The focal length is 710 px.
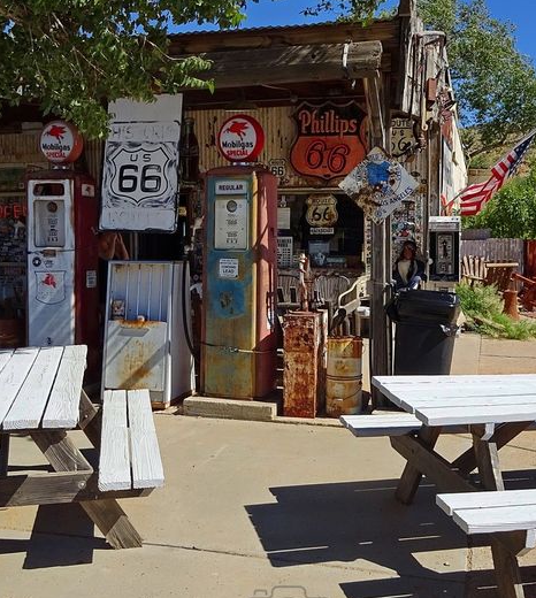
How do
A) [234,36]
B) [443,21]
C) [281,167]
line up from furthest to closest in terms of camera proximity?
1. [443,21]
2. [281,167]
3. [234,36]

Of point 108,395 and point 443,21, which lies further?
point 443,21

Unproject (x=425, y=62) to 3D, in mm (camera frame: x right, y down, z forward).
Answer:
(2200, -3312, 9903)

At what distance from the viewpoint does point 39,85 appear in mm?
6090

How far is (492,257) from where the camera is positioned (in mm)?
18528

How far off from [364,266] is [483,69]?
1880 centimetres

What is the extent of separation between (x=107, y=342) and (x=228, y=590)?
3.75 metres

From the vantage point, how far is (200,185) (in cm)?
977

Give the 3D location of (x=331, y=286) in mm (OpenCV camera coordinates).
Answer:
(895, -169, 9977)

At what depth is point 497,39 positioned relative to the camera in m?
25.6

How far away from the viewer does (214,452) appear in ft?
18.0

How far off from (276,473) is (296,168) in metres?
5.45

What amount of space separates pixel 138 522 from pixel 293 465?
54.0 inches

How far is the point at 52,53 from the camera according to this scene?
5467mm

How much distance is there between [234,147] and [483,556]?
4108mm

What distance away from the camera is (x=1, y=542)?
398 centimetres

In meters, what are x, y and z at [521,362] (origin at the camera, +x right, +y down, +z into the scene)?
(3.19, 0.80, 8.90)

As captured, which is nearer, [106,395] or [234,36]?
[106,395]

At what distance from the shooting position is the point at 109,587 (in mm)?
3430

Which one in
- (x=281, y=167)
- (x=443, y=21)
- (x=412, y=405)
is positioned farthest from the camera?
(x=443, y=21)

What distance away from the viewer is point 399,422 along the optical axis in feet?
14.1

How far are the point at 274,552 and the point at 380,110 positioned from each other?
3982mm

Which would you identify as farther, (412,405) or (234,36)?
(234,36)
